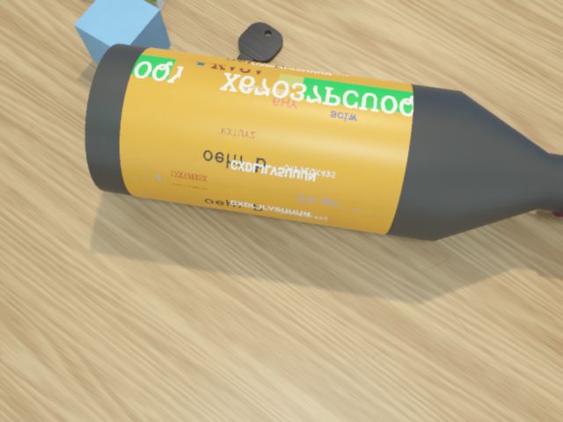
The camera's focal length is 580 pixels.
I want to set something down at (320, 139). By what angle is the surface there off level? 19 degrees
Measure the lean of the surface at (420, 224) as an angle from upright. 17 degrees
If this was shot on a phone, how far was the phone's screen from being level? 18 degrees
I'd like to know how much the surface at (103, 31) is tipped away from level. 0 degrees
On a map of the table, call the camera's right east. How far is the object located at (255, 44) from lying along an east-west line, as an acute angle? 52 degrees
